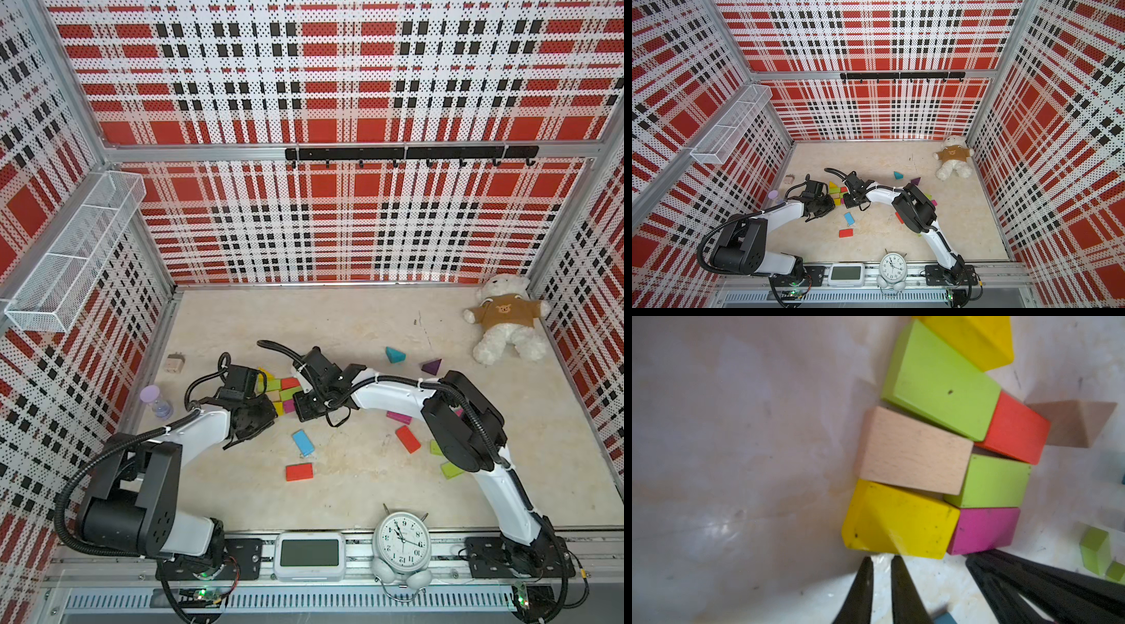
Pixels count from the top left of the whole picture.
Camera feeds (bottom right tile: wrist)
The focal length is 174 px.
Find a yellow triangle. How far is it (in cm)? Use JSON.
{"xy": [973, 337], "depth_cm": 6.9}
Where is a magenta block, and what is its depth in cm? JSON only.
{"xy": [984, 529], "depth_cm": 11.2}
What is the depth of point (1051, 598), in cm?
9.1
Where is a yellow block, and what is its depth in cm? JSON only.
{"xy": [898, 526], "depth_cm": 8.6}
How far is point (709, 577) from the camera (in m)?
0.071
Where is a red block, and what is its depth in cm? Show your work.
Pixel: (1016, 430)
Opposite edges: (1005, 454), (1029, 408)
Size in pixels = sqrt((1029 - 1005)^2 + (454 - 408)^2) = 52 px
Actual size ≈ 3.1 cm
Distance from the camera = focal length * actual size / size in pixels = 174 * 3.1 / 52 = 10.4 cm
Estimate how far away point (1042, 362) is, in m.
0.125
